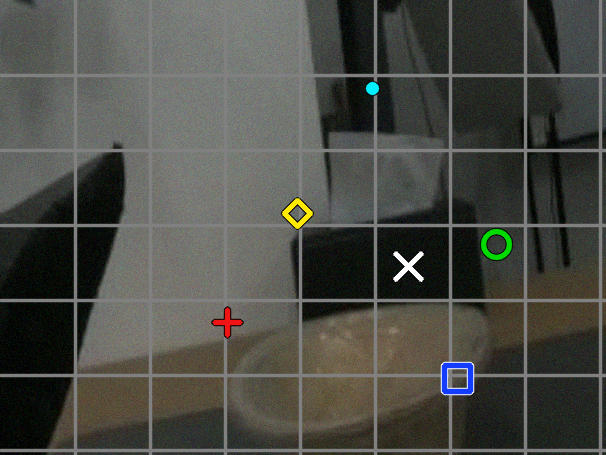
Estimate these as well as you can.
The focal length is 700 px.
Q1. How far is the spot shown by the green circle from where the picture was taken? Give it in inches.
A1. about 115.2in

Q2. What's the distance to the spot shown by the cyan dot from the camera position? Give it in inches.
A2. about 41.9in

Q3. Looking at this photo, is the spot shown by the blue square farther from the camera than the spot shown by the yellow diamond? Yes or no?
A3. no

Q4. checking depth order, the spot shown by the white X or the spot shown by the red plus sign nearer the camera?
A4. the spot shown by the white X

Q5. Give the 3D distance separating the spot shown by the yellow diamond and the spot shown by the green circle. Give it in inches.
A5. about 85.9in

